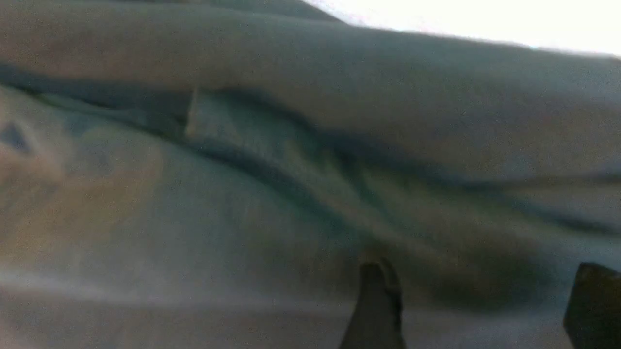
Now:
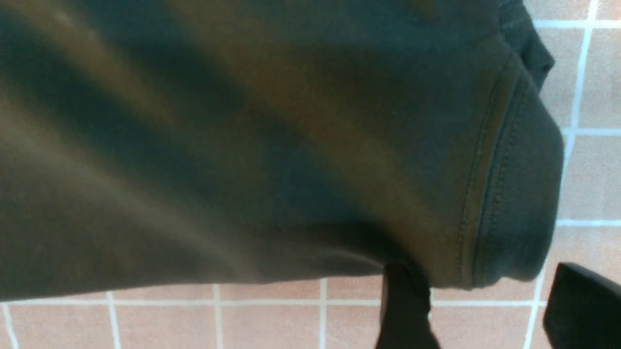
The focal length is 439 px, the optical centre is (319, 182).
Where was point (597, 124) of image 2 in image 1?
out of view
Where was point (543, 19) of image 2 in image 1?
out of view
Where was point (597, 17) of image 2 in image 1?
out of view
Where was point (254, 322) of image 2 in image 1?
out of view
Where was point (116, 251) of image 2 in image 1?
out of view
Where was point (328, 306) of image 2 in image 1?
out of view
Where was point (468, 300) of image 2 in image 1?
out of view
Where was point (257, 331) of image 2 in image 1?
out of view
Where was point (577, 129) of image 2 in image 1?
out of view
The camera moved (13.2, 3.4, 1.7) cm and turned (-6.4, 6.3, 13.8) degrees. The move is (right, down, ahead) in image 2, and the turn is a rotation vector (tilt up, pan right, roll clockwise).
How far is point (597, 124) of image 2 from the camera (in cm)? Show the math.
Same point in image 1: out of view, so can't triangulate
Depth: about 16.5 cm
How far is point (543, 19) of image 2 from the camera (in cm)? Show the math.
Same point in image 1: out of view, so can't triangulate
Depth: about 15.5 cm
